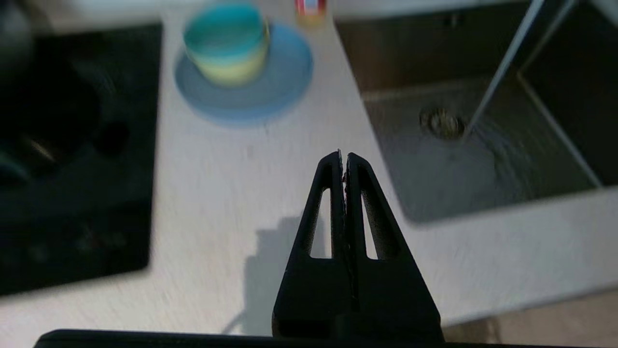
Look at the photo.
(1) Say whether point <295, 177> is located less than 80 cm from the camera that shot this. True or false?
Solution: true
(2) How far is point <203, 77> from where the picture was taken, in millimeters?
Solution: approximately 455 mm
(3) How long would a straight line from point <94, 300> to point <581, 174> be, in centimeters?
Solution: approximately 87.2 cm
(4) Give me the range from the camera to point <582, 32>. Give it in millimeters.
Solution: approximately 636 mm
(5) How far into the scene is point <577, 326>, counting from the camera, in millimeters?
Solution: approximately 1151 mm
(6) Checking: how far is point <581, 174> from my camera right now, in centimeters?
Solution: approximately 66.3 cm
